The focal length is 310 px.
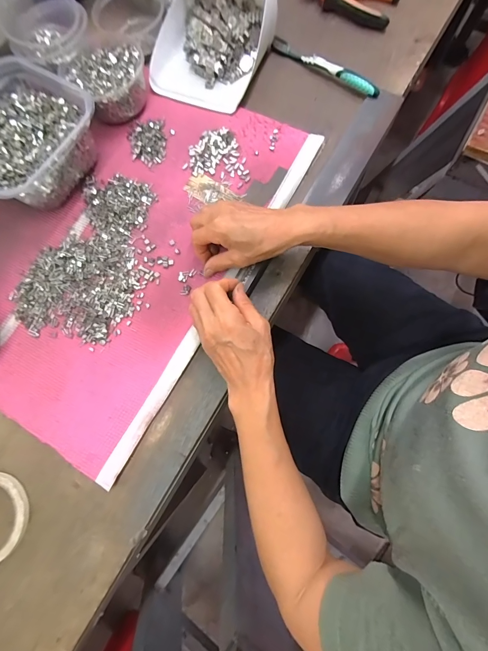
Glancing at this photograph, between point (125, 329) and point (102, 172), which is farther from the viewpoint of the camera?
point (102, 172)

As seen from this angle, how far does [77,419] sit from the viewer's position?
0.373 m

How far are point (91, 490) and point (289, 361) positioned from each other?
358 mm

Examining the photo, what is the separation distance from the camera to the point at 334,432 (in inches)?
19.10

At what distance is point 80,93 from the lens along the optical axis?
39.2 centimetres

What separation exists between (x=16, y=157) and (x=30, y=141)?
4.1 centimetres

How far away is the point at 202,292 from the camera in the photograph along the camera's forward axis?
1.095ft

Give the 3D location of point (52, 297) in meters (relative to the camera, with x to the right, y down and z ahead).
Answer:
(-0.250, -0.037, 0.404)

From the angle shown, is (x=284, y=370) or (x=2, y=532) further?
(x=284, y=370)

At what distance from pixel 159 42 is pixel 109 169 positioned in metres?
0.210

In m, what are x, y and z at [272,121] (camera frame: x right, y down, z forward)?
(0.041, -0.292, 0.444)

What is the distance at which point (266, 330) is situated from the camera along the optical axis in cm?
33.4

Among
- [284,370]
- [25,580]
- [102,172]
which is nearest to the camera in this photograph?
[25,580]

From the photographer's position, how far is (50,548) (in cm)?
35.1

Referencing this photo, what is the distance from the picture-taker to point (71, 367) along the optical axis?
389 millimetres

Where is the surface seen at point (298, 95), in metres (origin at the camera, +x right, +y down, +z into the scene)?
(0.082, -0.347, 0.468)

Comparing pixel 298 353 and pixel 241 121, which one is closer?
pixel 241 121

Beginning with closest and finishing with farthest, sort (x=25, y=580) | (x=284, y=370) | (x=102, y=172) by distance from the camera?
(x=25, y=580) → (x=102, y=172) → (x=284, y=370)

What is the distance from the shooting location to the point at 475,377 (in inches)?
11.09

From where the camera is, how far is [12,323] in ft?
1.326

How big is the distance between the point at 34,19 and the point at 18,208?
11.07 inches

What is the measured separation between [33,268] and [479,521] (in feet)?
1.702

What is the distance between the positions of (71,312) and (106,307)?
47mm
